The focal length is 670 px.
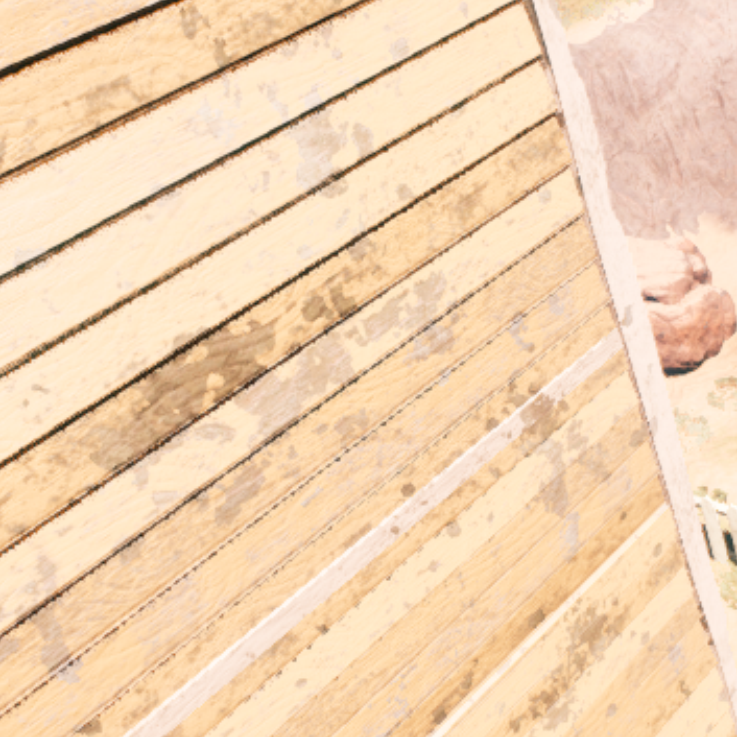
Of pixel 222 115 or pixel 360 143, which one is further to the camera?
pixel 360 143

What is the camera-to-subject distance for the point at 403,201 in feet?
7.82

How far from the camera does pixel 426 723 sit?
9.38ft

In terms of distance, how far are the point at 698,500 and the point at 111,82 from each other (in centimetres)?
759

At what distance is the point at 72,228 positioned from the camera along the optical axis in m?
1.83

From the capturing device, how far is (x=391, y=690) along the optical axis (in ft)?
8.92

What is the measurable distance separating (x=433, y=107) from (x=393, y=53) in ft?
0.75

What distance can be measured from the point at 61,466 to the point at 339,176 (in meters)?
1.27

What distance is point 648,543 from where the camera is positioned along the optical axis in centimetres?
347

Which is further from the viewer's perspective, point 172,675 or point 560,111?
point 560,111

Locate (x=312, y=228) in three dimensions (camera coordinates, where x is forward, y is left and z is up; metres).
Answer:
(2.22, 0.19, 0.46)

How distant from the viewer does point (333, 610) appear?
249cm

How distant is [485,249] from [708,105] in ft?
50.7

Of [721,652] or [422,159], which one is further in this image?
[721,652]

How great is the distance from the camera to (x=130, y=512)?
6.66ft

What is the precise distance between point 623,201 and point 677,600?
13.7 meters

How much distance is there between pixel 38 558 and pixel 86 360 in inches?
23.8

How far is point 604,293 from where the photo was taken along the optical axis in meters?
3.01

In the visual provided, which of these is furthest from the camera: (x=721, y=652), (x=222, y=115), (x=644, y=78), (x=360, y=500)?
(x=644, y=78)

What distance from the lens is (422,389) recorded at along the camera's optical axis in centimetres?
255

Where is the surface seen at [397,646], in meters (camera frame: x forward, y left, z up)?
(2.69, -0.11, -1.14)

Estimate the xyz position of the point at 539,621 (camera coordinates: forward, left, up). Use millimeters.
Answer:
(3147, -802, -1198)

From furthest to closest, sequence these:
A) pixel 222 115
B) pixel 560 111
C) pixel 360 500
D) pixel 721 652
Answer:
pixel 721 652 > pixel 560 111 > pixel 360 500 > pixel 222 115
